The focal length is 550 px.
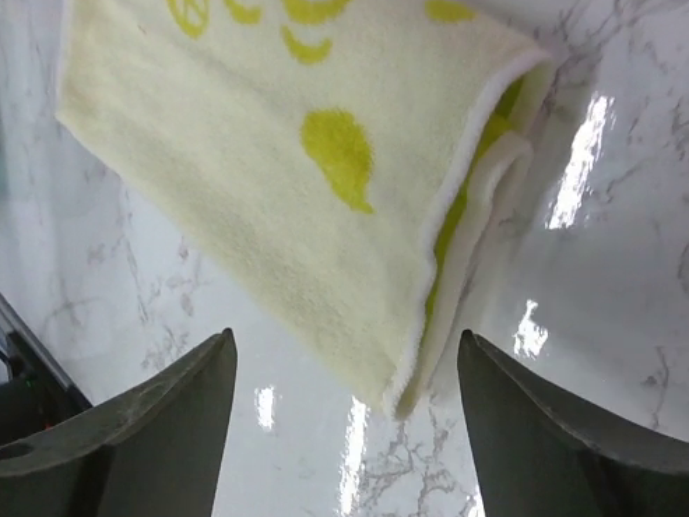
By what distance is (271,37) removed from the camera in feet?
0.586

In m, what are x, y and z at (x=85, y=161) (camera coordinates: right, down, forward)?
(-0.172, -0.065, 0.366)

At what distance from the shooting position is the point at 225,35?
0.651ft

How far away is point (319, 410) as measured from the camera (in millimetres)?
239

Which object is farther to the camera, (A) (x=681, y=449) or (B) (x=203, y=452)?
(B) (x=203, y=452)

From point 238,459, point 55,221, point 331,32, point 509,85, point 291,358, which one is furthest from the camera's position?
point 55,221

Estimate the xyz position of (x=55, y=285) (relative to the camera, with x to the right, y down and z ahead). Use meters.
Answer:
(-0.249, 0.024, 0.470)

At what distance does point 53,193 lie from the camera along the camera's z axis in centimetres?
42.4

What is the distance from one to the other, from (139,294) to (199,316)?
2.85 inches

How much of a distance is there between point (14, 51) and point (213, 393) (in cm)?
41.4

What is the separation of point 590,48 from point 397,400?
113 mm

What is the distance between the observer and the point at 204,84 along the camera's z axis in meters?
0.221

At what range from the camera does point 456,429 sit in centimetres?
18.6

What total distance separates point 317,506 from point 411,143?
0.187 m

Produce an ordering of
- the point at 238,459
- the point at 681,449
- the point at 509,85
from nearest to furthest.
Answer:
the point at 681,449 < the point at 509,85 < the point at 238,459

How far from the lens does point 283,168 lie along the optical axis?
0.197m

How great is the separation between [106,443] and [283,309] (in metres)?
0.133

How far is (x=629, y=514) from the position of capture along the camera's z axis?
0.059 m

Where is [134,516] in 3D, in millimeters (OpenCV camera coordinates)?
(-32, 39, 82)

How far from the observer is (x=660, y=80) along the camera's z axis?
12.3 cm

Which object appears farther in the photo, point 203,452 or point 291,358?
point 291,358

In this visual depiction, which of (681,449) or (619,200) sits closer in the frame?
(681,449)

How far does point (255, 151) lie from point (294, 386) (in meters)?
0.107
